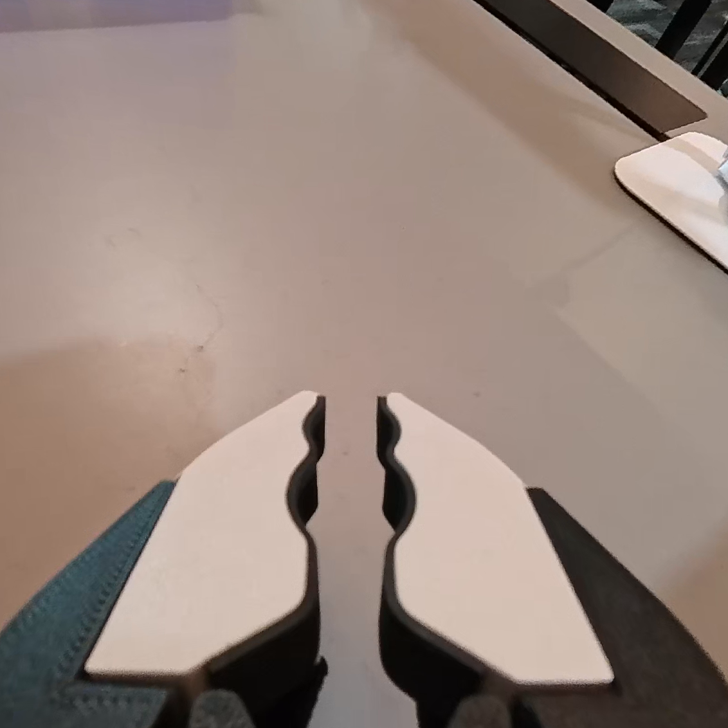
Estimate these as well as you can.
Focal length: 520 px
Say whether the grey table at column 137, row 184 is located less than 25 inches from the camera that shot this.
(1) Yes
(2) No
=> (1) Yes
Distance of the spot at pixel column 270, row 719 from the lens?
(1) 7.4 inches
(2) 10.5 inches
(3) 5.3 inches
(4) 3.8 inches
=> (3) 5.3 inches
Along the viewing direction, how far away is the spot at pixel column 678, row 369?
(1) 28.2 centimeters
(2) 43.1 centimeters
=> (1) 28.2 centimeters
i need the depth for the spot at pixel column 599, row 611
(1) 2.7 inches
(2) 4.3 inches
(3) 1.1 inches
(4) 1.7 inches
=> (1) 2.7 inches
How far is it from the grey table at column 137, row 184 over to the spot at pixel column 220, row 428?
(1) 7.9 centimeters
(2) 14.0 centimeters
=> (2) 14.0 centimeters
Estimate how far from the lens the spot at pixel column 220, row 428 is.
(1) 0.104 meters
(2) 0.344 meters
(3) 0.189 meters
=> (3) 0.189 meters
